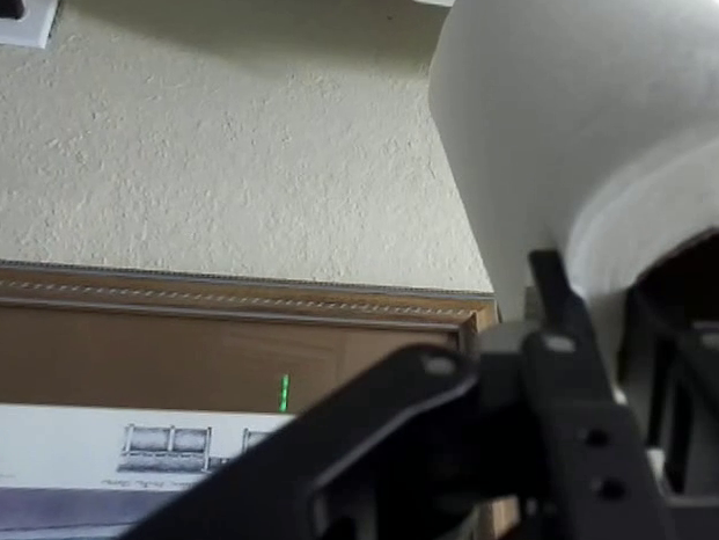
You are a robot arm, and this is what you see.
The point at (53,278) sits 580 mm from the camera.
The scene depth at the point at (718,391) is 110 mm.
Looking through the camera, the point at (530,396) is about 112 mm away.
The real-world distance between the point at (163,453) and the point at (530,396) is approximately 445 mm.
Looking through the camera, the point at (548,129) is about 163 mm away.
In this photo, of the point at (548,433) and the point at (87,348), the one closer to the camera is the point at (548,433).
The point at (163,453) has a depth from the camera of 525 mm.
